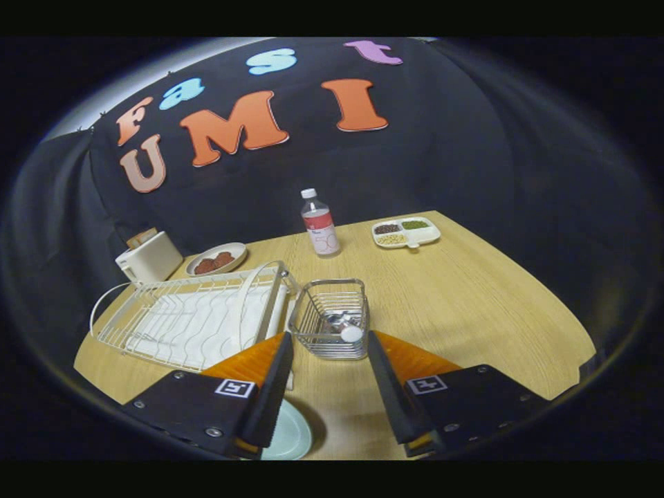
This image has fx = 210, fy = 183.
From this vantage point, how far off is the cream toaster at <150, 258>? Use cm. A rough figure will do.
about 51 cm
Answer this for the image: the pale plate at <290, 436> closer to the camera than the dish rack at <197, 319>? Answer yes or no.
yes
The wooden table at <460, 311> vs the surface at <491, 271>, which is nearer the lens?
the wooden table at <460, 311>
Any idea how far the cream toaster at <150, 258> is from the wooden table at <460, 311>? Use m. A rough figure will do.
about 0.85 m
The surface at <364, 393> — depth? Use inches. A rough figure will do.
about 8 in
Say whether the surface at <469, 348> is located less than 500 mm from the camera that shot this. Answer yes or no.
yes
